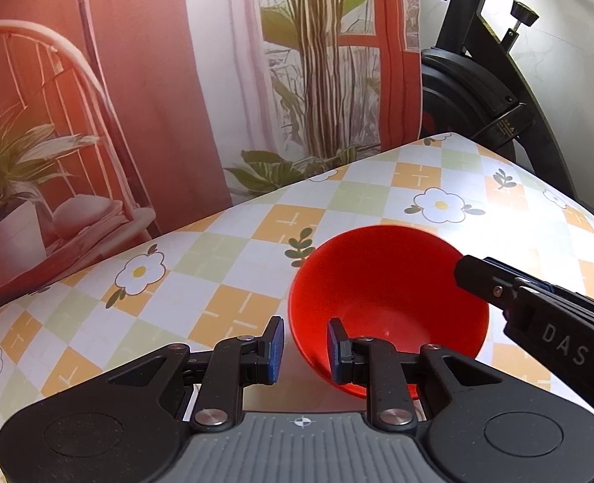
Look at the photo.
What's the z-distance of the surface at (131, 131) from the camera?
Approximately 330 millimetres

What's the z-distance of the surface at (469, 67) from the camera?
Approximately 484 millimetres

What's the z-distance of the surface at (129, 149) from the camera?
Approximately 343 millimetres

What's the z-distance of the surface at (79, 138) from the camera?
Approximately 289 millimetres

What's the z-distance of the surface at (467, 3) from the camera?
Approximately 408 millimetres

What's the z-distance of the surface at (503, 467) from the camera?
Approximately 36 millimetres

